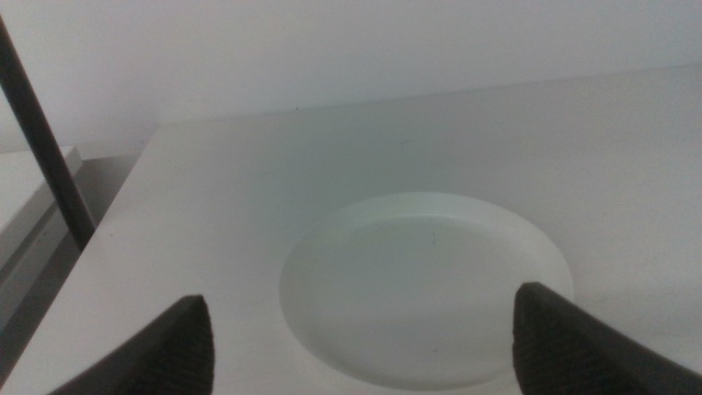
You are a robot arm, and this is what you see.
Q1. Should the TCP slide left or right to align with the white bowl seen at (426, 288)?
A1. right

